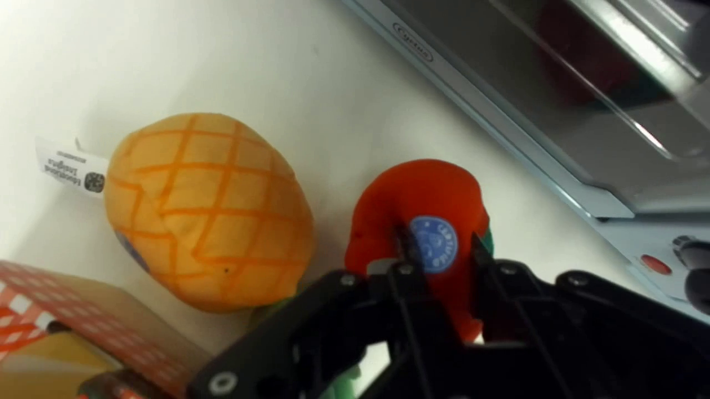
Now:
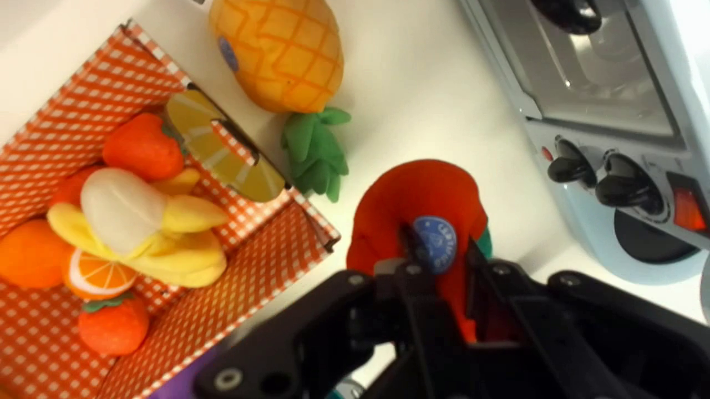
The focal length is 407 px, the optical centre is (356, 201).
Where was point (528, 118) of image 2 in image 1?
[602, 219]
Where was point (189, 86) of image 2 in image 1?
[52, 328]
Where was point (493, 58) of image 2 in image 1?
[517, 153]
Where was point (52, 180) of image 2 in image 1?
out of view
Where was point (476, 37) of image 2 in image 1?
[480, 136]
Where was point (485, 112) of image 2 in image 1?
[528, 225]
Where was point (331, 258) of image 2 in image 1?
out of view
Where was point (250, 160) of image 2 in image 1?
out of view
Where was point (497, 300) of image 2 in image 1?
on the gripper
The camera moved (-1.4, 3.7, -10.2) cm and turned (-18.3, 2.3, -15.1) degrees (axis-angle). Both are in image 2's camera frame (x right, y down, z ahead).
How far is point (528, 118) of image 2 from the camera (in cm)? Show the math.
Match in image 1: (602, 219)
Lens distortion: small
With the camera's turn undone = (602, 219) rotated by (18.3, -2.3, 15.1) degrees = (587, 151)
Shift in x = 587 - 528 = 59 px
Pixels from centre = 587 - 356 = 231 px
Depth = (focal length × move right - pixels from centre × move ahead) / shift = (407 × (-1.4) - 231 × (-10.2)) / 59 = (-569.8 - (-2356.2)) / 59 = 1786.4 / 59 = 30.3 cm
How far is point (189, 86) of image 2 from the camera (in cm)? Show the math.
Match in image 1: (52, 328)
Lens distortion: small
With the camera's turn undone = (52, 328) rotated by (18.3, -2.3, 15.1) degrees = (25, 112)
Shift in x = 25 - 189 = -164 px
Pixels from centre = 25 - 356 = -331 px
Depth = (focal length × move right - pixels from centre × move ahead) / shift = (407 × (-1.4) - (-331) × (-10.2)) / (-164) = (-569.8 - 3376.2) / (-164) = -3946 / (-164) = 24.1 cm
